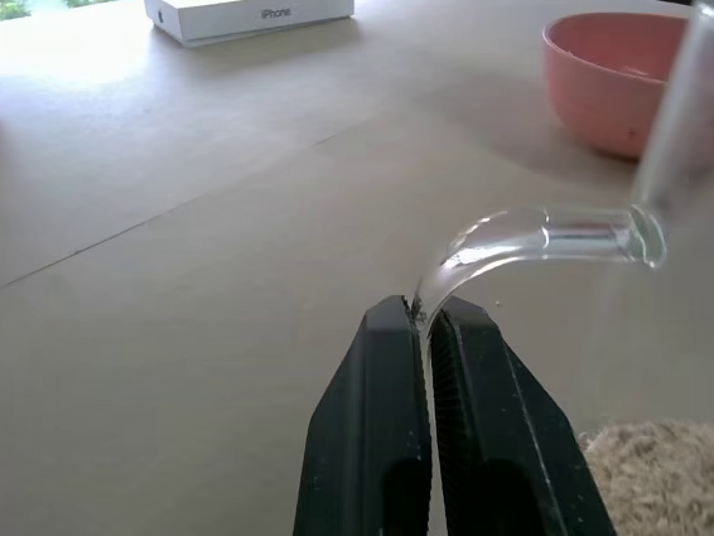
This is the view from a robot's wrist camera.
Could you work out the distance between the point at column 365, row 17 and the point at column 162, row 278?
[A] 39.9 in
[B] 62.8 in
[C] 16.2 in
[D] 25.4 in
C
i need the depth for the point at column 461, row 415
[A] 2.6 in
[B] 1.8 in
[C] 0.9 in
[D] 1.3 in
A
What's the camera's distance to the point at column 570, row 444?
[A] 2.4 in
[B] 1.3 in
A
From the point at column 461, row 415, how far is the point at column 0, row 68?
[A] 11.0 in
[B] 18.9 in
B
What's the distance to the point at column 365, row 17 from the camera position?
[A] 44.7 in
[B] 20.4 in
B
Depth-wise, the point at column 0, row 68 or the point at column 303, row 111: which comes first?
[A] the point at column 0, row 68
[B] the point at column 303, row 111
B
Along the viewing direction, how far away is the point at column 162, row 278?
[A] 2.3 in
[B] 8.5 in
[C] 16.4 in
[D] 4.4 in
B
